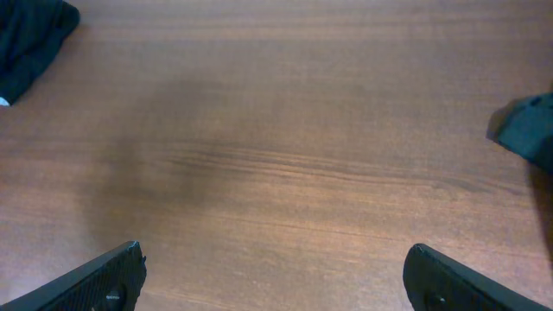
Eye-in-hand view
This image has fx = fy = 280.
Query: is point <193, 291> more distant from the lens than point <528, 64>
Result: no
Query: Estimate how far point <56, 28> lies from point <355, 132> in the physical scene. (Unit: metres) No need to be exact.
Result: 0.63
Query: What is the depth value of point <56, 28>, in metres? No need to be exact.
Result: 0.57
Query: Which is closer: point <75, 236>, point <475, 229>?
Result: point <475, 229>
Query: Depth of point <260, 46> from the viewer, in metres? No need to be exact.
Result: 0.52
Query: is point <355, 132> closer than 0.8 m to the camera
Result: yes
